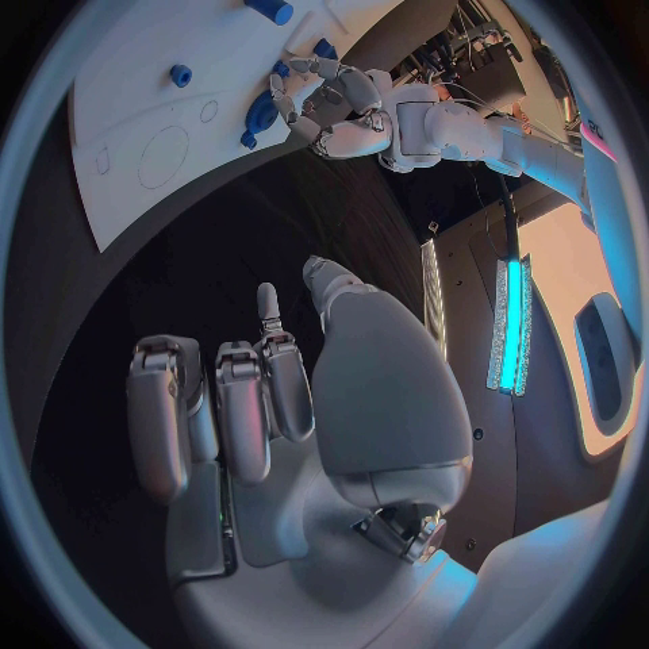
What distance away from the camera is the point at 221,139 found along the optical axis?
0.579 feet

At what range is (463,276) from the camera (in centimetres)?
201.3

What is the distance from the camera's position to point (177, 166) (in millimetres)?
146

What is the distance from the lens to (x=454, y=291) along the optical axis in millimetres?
2023

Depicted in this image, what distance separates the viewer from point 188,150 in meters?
0.143

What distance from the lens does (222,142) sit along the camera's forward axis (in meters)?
0.183

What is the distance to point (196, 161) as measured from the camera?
0.169 m
